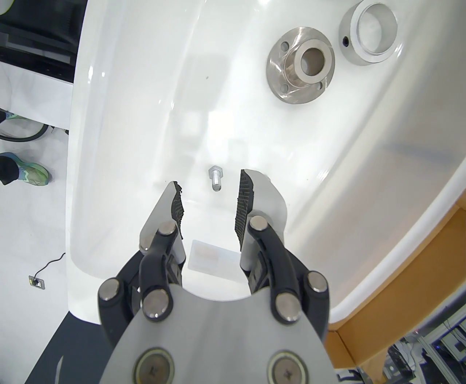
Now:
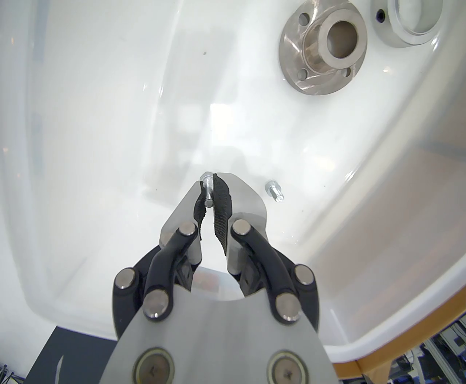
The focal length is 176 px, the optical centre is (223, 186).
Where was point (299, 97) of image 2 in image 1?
[282, 106]
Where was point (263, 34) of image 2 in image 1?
[253, 58]
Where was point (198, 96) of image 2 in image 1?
[202, 105]
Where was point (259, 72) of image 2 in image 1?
[250, 87]
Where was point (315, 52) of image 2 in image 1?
[292, 71]
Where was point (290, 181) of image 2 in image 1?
[278, 175]
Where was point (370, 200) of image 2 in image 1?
[346, 191]
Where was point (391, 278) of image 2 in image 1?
[361, 250]
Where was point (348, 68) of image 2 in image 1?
[320, 83]
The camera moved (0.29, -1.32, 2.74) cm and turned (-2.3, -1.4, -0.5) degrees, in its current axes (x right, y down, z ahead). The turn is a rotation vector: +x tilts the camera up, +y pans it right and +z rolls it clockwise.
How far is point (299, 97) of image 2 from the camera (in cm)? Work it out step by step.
Same point in image 1: (282, 106)
Lens distortion: small
Corrected for the turn = (282, 106) rotated by (2.3, 1.4, 0.5) degrees = (289, 97)
Parallax in x = 289 - 299 = -10 px
Pixels from centre = 289 - 223 = 66 px
Depth = (focal length * move right - pixels from centre * move ahead) / parallax = (176 * 0.29 - 66 * 2.74) / (-10) = (51.04 - 180.84) / (-10) = -129.8 / (-10) = 13.0 cm
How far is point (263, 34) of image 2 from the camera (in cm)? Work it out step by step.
Same point in image 1: (253, 58)
Lens distortion: too large to triangulate
Depth by eye ~ 10.5 cm
